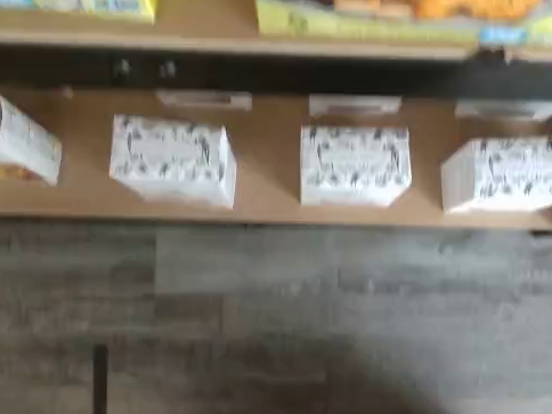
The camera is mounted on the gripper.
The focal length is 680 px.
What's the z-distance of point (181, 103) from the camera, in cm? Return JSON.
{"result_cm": 93.5}
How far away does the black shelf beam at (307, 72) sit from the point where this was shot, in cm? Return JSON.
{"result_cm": 32.1}
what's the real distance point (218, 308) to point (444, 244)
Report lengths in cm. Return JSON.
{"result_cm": 34.2}
